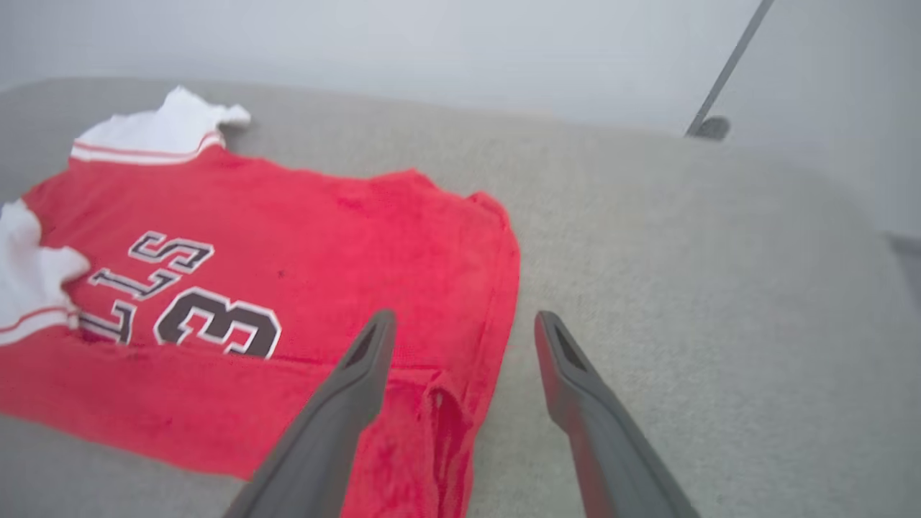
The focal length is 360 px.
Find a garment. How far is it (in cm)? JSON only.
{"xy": [250, 254], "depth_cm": 25.9}
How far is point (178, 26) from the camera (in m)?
0.522
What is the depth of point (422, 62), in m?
0.503
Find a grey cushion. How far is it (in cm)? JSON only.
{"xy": [708, 263], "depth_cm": 26.5}
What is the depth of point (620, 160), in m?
0.334
